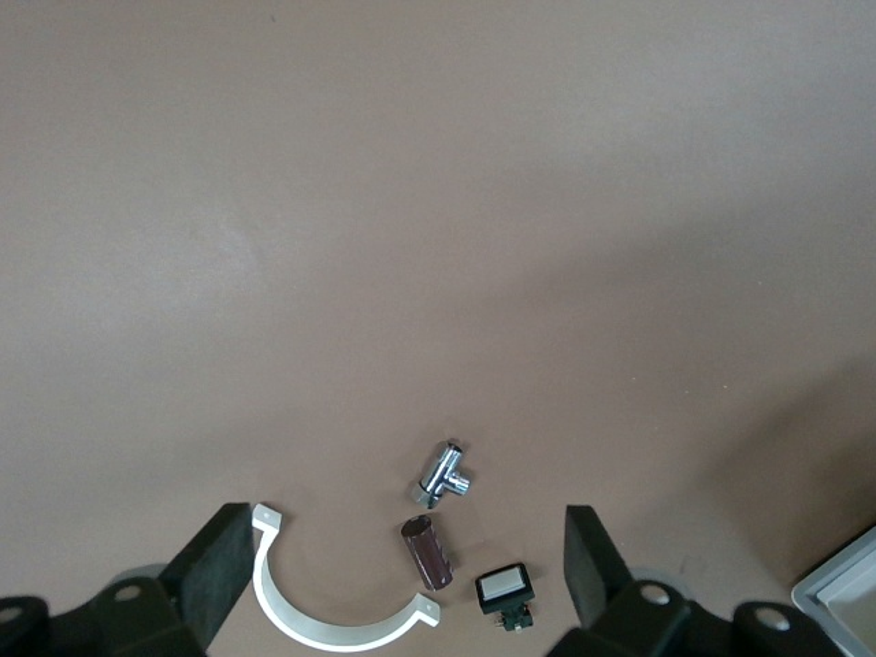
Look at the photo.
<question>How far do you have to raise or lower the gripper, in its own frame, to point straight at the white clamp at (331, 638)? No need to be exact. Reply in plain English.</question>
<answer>The up/down offset of the white clamp at (331, 638) from the tool axis, in the tool frame, is 26 centimeters down.</answer>
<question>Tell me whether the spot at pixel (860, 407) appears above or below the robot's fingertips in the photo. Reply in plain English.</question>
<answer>The spot at pixel (860, 407) appears above the robot's fingertips in the photo.</answer>
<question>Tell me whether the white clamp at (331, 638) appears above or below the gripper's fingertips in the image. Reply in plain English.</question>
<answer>The white clamp at (331, 638) appears below the gripper's fingertips in the image.</answer>
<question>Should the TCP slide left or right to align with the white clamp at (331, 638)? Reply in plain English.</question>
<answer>Relative to the gripper, the white clamp at (331, 638) is on the left.</answer>
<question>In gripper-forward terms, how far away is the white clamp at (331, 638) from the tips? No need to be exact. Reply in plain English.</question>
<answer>To be level with the white clamp at (331, 638), the gripper must still advance 31 centimeters.</answer>
